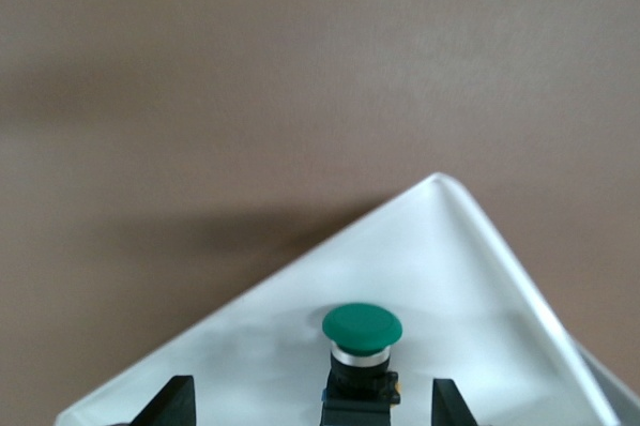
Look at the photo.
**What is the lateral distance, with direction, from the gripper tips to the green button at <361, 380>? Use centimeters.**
right by 1.9 centimeters

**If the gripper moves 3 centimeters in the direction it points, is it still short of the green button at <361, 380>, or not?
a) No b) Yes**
b)

